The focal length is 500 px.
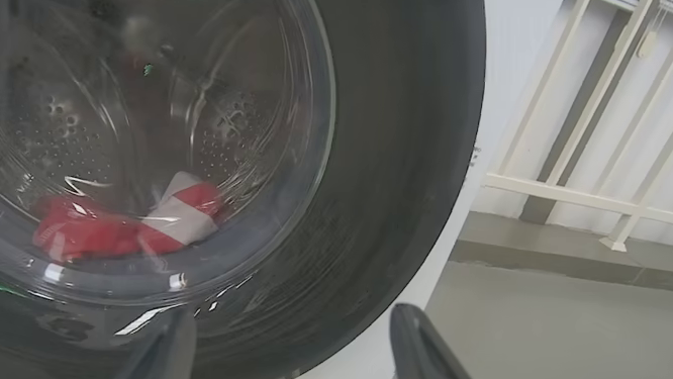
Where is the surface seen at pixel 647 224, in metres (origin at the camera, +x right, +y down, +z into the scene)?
(1.143, 0.136, 1.895)

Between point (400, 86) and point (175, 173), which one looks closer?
point (400, 86)

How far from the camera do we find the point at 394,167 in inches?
14.62

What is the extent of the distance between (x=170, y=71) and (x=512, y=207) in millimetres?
1659

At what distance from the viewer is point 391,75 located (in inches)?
13.64

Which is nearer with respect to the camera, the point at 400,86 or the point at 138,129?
the point at 400,86

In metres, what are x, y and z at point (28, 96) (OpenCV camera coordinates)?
(-0.248, -0.076, 0.390)

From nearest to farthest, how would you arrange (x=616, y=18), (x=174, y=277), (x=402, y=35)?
1. (x=402, y=35)
2. (x=174, y=277)
3. (x=616, y=18)

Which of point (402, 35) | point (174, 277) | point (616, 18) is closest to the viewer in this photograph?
point (402, 35)

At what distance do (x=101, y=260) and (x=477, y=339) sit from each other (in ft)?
3.120

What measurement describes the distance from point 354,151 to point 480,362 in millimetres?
853

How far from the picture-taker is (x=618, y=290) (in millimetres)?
1677

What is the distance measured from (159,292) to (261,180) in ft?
0.441

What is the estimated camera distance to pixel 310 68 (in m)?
0.374

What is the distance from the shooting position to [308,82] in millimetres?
381

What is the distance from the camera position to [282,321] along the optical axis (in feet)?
1.297

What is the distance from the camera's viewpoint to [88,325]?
37.3cm

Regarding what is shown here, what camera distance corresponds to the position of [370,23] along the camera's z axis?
334 mm

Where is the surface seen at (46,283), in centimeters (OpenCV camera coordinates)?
(-24.1, 7.6, 38.1)

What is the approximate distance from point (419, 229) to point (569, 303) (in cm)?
129.8

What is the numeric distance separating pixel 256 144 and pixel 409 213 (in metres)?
0.147

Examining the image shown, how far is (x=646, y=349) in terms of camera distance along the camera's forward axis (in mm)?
1338
